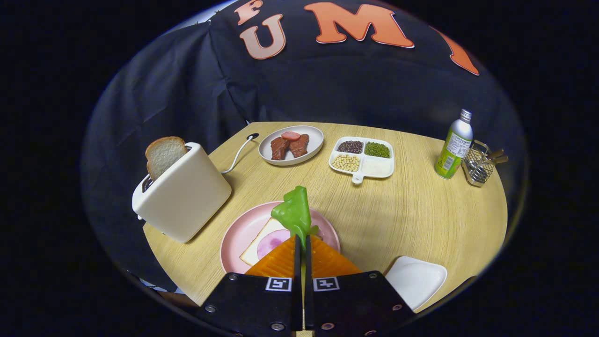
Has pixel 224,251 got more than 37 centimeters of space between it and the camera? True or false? false
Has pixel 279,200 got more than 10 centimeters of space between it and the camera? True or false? true
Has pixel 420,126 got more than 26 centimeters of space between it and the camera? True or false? true
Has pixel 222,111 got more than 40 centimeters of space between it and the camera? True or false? true
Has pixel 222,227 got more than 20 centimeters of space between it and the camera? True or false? true
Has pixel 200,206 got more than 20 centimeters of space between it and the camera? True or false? true
